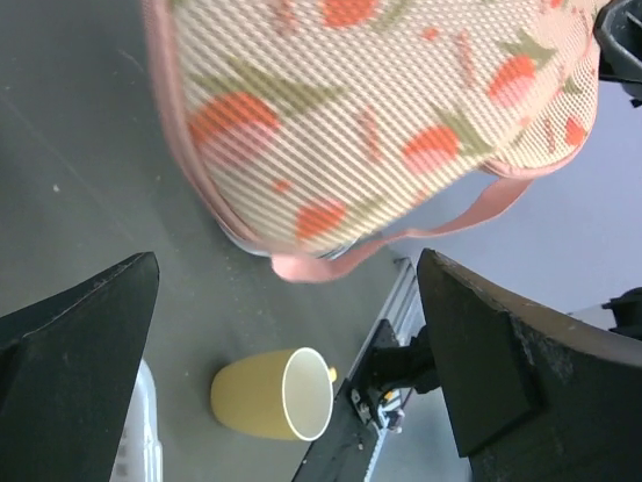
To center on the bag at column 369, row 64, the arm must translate right.
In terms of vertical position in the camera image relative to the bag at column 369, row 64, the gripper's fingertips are further down.
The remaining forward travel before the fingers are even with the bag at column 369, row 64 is 5.4 cm.
